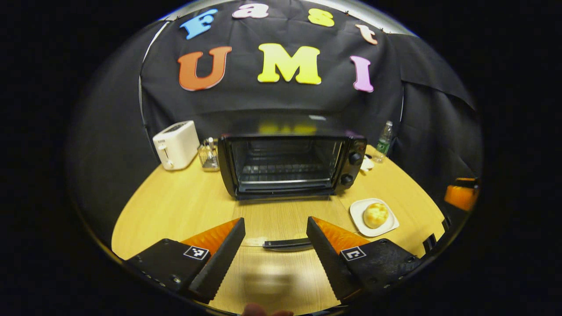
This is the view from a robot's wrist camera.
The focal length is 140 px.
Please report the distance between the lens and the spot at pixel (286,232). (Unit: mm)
Maybe 251 mm.
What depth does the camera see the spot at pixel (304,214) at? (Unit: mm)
Maybe 294 mm.
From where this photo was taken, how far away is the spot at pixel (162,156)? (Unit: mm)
Somewhere near 368 mm.
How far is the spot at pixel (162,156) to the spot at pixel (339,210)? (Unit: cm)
Roughly 58.8 cm.
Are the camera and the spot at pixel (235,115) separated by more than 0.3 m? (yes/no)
Yes.
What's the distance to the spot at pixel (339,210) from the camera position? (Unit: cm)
Approximately 29.7 cm.
